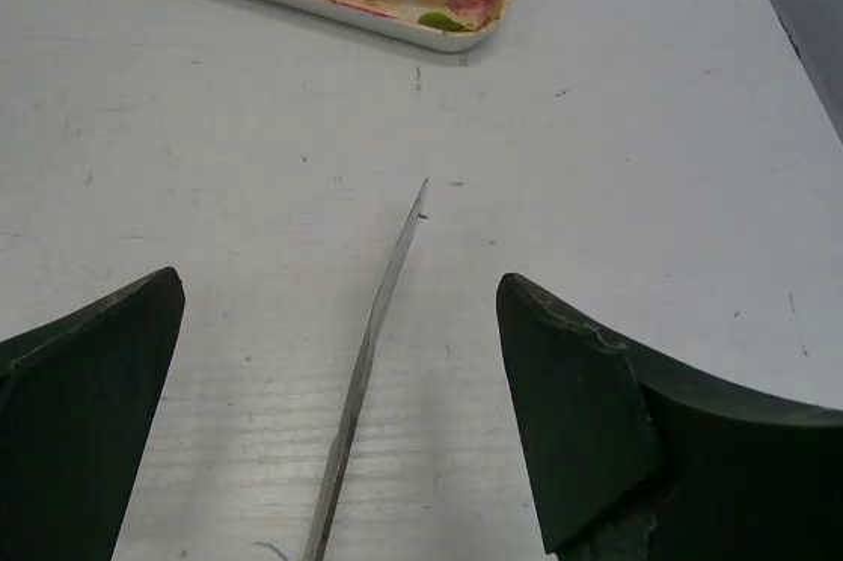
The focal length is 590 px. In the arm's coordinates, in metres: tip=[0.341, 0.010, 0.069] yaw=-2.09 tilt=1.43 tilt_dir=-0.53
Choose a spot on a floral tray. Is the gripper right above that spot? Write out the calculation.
Floral tray: at (445, 23)
Where the gripper would land: (331, 357)
Gap right in the picture ≈ 0.048 m
Gap up in the picture ≈ 0.159 m
Picture right, in the arm's axes = (cos(yaw), sin(yaw)) = (cos(-2.09), sin(-2.09)) = (-0.496, -0.868)
Picture up, in the arm's axes = (-sin(yaw), cos(yaw)) = (0.868, -0.496)
Move = gap right × picture right + gap up × picture up = 0.048 × (-0.496, -0.868) + 0.159 × (0.868, -0.496) = (0.114, -0.121) m
Target = tip + move = (0.341, 0.010) + (0.114, -0.121) = (0.455, -0.111) m
Distance to move = √(0.114² + (-0.121)²) = 0.166 m
Lined up (within 0.02 m)? 0.166 ≥ 0.02, so no
